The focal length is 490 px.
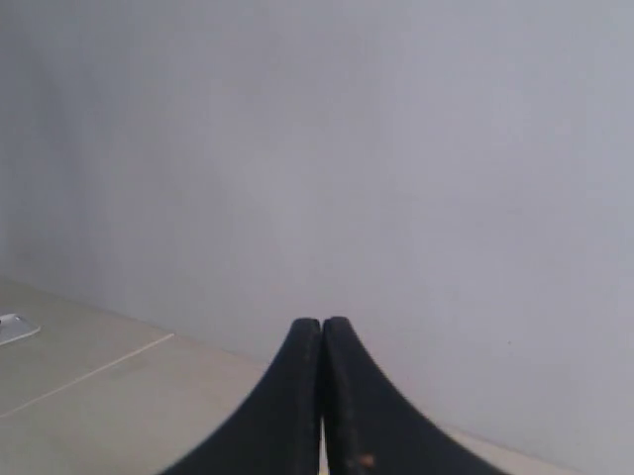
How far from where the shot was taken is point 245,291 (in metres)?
0.968

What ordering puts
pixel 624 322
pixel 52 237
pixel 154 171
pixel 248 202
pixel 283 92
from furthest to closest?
pixel 52 237, pixel 154 171, pixel 248 202, pixel 283 92, pixel 624 322

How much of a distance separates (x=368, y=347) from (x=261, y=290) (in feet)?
0.780

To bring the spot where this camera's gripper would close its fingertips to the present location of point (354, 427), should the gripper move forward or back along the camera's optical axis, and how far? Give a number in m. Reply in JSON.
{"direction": "back", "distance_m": 0.048}

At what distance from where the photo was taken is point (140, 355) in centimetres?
107.3

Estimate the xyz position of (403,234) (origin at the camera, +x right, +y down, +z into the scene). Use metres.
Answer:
(0.133, 0.023, 0.737)

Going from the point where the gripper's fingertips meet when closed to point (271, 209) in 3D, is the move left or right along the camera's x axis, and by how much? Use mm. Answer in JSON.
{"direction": "left", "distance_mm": 80}

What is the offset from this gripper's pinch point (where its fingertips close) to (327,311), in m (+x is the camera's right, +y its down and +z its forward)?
(0.019, 0.130, 0.742)

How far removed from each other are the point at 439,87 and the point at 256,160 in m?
0.349

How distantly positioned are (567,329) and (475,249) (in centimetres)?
15.1

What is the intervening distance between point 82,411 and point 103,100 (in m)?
0.619

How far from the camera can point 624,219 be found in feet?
1.885

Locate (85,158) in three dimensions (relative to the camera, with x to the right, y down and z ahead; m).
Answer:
(-0.532, -0.139, 1.139)

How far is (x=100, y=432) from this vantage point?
0.822 m

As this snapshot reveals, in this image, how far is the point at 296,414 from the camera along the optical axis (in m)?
0.075

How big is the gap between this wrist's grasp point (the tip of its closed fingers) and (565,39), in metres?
0.569

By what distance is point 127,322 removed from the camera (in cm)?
124.4

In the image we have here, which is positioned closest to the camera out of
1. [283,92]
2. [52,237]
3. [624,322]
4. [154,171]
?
[624,322]

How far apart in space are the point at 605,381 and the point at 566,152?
30.2 centimetres

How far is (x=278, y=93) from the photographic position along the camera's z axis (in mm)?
789

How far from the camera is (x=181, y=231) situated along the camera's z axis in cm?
102.4

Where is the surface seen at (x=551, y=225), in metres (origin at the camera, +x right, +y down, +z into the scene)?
(0.297, 0.008, 0.620)

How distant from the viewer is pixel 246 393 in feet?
3.003

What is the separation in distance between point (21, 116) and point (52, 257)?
1.260 ft

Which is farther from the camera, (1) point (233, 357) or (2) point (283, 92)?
(1) point (233, 357)

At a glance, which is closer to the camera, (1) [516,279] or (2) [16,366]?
(1) [516,279]
